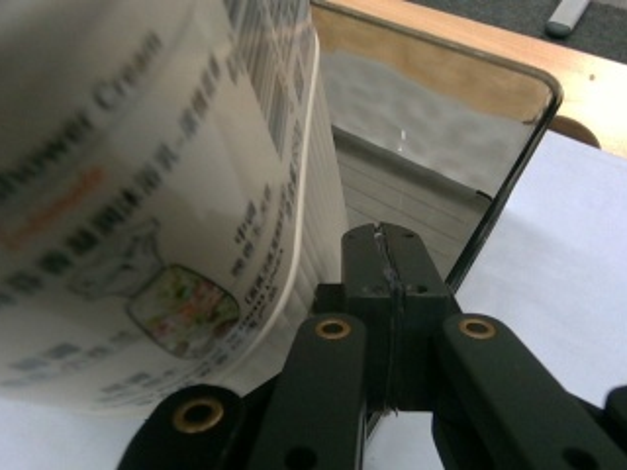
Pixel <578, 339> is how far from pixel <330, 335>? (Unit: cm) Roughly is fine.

roughly 15 centimeters

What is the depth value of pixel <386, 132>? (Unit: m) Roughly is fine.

The camera is 0.21 meters from pixel <386, 132>.

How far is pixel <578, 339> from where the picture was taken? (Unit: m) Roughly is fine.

0.17 meters or so.

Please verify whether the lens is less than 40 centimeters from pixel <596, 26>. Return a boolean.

False

